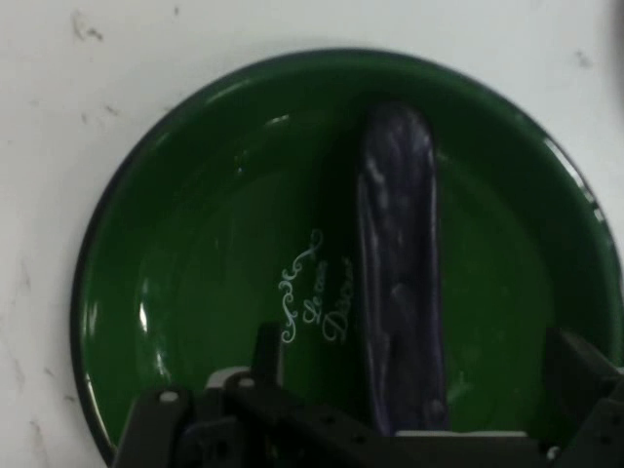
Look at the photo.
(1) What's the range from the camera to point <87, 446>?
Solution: 25.5 cm.
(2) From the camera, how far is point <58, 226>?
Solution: 26.9 cm.
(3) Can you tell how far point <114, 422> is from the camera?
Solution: 23.4 cm.
